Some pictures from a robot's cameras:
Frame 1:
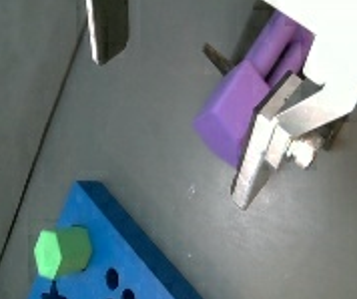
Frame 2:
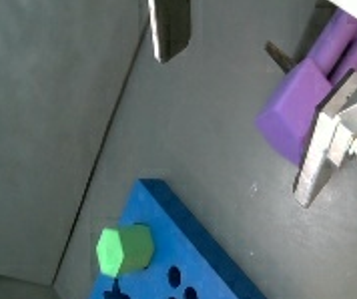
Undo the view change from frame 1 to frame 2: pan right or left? right
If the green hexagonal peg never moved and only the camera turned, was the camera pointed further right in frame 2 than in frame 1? no
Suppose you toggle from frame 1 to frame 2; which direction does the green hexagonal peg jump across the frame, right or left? right
